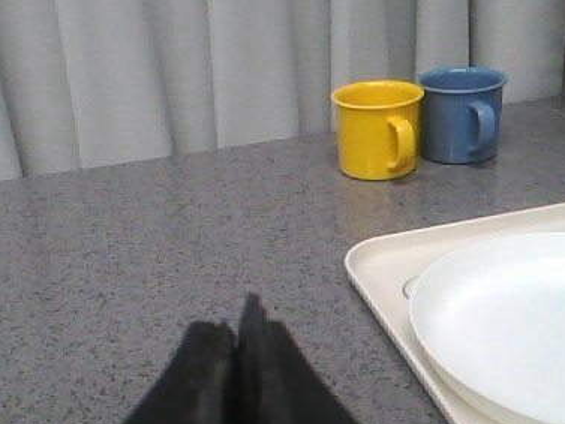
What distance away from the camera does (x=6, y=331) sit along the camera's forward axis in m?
0.46

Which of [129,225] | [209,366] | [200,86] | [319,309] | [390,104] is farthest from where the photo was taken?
[200,86]

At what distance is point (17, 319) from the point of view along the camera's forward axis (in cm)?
46.7

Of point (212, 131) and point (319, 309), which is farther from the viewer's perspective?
point (212, 131)

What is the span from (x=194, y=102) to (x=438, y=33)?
0.25 m

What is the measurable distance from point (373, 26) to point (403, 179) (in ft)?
0.59

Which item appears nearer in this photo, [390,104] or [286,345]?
[286,345]

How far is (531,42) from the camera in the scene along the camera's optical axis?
779 mm

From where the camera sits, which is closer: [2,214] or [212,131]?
[2,214]

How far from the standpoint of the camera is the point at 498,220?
1.738ft

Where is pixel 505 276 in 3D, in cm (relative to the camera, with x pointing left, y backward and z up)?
(-13.9, -47.0, -4.0)

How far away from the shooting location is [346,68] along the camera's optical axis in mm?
735

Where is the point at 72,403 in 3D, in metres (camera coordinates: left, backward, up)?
(0.112, -0.387, -0.102)

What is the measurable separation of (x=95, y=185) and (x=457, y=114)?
12.97 inches

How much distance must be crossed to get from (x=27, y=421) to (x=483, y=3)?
60.5 centimetres

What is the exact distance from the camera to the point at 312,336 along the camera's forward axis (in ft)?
1.42

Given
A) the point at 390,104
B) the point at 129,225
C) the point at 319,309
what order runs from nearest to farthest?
the point at 319,309 → the point at 129,225 → the point at 390,104

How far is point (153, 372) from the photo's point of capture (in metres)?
0.41

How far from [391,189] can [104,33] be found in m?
0.30

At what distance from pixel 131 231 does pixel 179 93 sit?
0.648ft

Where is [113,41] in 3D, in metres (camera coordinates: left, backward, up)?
(0.156, -0.669, 0.157)

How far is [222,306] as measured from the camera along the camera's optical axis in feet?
1.54

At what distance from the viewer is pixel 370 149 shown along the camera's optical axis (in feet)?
2.04
